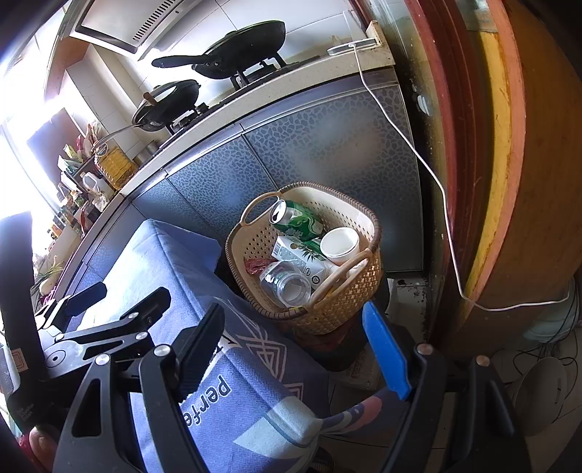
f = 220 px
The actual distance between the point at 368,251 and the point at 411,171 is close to 290 mm.
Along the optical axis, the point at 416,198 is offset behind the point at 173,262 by 189 mm.
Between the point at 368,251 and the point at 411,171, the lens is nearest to the point at 368,251.
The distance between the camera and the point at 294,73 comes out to 317 mm.
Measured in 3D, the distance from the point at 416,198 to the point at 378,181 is 109 mm.
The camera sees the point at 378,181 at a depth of 482 mm.
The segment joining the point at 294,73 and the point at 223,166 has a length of 334 mm.
